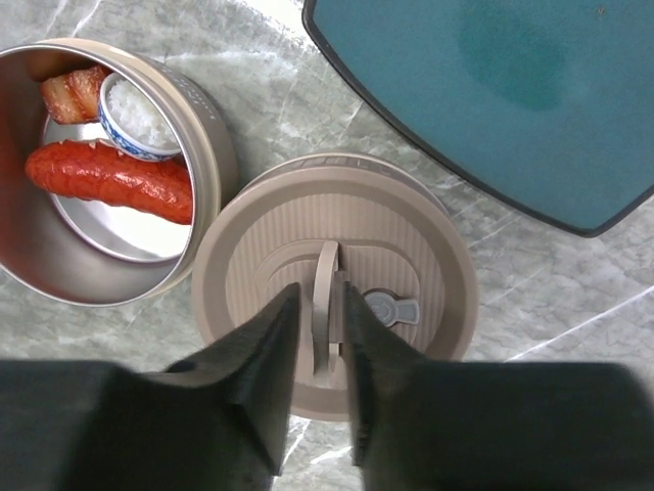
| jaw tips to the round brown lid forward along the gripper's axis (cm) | 2.3 |
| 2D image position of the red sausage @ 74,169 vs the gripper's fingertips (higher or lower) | higher |
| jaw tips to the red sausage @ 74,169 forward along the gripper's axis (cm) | 6.1 |
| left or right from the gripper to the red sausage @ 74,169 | left |
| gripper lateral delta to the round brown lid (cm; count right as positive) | 0.3 |
